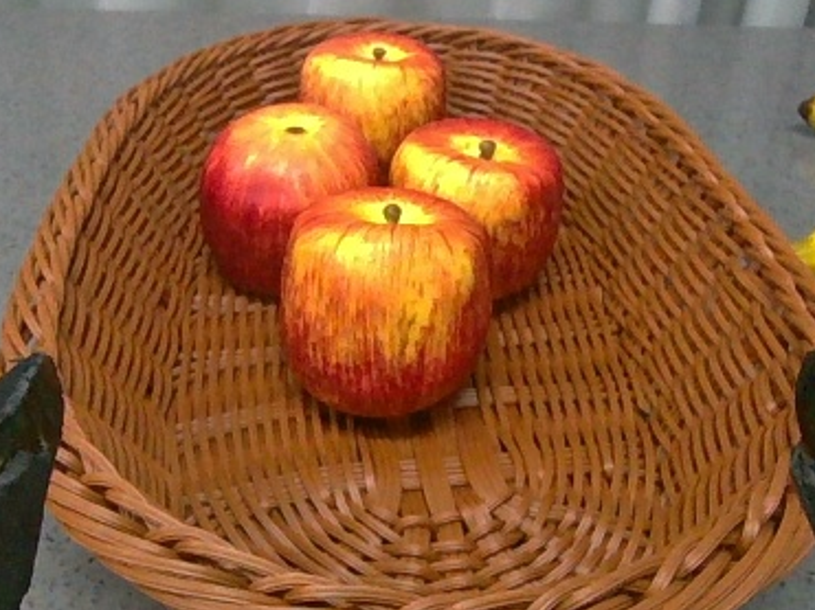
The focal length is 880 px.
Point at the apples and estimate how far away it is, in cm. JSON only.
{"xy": [385, 301], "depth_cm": 25.2}
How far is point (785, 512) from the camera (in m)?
0.184
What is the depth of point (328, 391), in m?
0.266
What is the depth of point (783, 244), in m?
0.276
